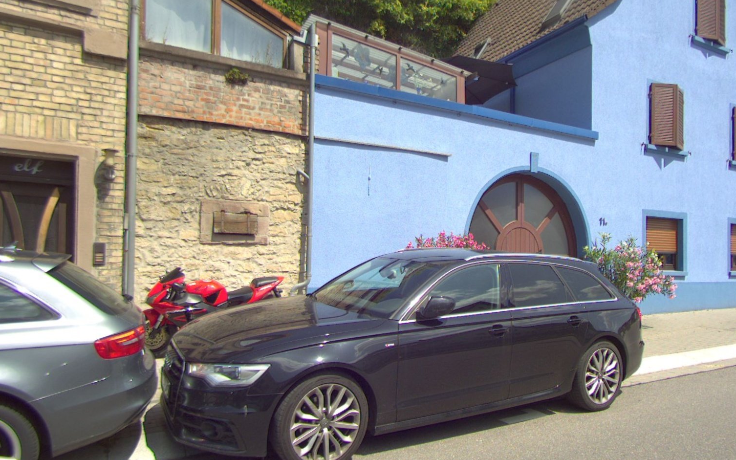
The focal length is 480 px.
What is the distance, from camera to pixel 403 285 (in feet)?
17.5

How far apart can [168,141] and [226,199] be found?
1.07 metres

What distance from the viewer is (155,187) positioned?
21.5ft

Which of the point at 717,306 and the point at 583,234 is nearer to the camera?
the point at 583,234

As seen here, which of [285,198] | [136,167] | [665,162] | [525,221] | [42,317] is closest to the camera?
[42,317]

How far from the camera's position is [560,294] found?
4.58 meters

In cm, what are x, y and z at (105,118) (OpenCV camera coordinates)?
(-315, -129, 585)

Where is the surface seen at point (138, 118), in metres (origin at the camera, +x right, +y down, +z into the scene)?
(-3.09, -1.43, 6.53)

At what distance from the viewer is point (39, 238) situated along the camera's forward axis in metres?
5.74

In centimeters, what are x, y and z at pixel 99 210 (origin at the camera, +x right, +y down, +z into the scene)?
(-323, -22, 581)

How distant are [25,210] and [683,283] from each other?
13.8 meters

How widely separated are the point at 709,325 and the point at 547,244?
3555 millimetres

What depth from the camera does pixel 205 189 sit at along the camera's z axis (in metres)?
6.87

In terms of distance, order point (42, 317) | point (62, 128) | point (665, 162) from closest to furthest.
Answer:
point (42, 317)
point (62, 128)
point (665, 162)

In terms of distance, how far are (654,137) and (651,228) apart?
7.01 feet

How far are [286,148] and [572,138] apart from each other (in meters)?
6.50

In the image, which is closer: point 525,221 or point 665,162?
point 525,221

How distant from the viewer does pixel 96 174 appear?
576 centimetres

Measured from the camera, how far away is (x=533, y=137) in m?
9.95

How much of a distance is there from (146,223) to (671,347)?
7778 mm

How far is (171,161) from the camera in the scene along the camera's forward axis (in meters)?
6.66

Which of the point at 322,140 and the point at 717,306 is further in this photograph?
the point at 717,306

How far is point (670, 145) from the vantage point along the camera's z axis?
483 inches
